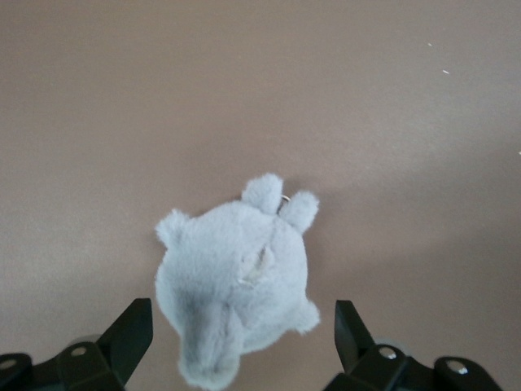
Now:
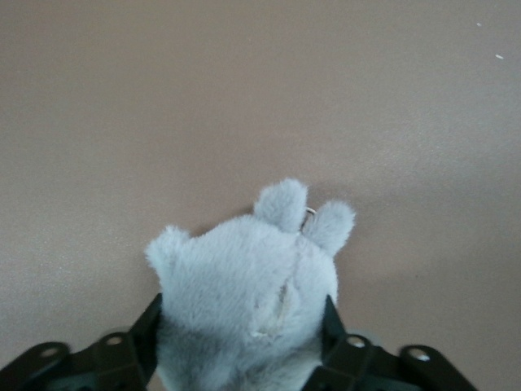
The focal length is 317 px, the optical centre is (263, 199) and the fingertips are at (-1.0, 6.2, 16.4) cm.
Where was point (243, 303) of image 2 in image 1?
[233, 259]
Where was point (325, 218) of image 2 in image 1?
[296, 204]
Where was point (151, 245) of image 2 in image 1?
[161, 224]
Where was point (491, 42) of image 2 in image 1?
[439, 60]
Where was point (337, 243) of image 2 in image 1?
[305, 223]
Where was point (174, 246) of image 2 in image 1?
[179, 224]
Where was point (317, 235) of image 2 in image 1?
[289, 217]
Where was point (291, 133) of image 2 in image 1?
[272, 135]
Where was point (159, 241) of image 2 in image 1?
[167, 221]
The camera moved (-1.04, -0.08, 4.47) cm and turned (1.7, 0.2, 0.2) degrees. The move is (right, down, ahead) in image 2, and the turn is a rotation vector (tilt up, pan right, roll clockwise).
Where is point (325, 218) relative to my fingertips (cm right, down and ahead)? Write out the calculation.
Same point in image 1: (296, 204)
Lens distortion: small
With the camera's turn undone = (296, 204) rotated by (-1.7, -0.2, -0.2) degrees = (295, 213)
Parallax in x = 295 - 325 = -30 px
Pixels from centre = 295 - 263 = 32 px
Depth = (focal length · move right - pixels from centre · move ahead) / parallax = (317 · (-1.04) - 32 · 4.47) / (-30) = (-329.68 - 143.04) / (-30) = -472.72 / (-30) = 15.8 cm
Right of the camera = (x - centre x) · depth / focal length = (325 - 263) · 15.8 / 317 = 3.1 cm
Down from the camera = (y - centre y) · depth / focal length = (218 - 199) · 15.8 / 317 = 0.9 cm
Offset = (right, down, depth) - fingertips = (3.1, 0.9, 15.8) - (-1.0, 6.2, 16.4) = (4.1, -5.3, -0.6) cm
Between the fingers? no
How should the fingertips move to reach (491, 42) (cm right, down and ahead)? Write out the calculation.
Same point in image 1: (439, 60)
Lens distortion: small
With the camera's turn undone = (439, 60) rotated by (-1.7, -0.2, -0.2) degrees = (435, 71)
Parallax in x = 435 - 491 = -56 px
Pixels from centre = 435 - 263 = 172 px
Depth = (focal length · move right - pixels from centre · move ahead) / parallax = (317 · (-1.04) - 172 · 4.47) / (-56) = (-329.68 - 768.84) / (-56) = -1098.52 / (-56) = 19.6 cm
Right of the camera ≈ 14.3 cm
Down from the camera ≈ -9.8 cm
Offset = (right, down, depth) - fingertips = (14.3, -9.8, 19.6) - (-1.0, 6.2, 16.4) = (15.3, -16.0, 3.2) cm
Between the fingers? no
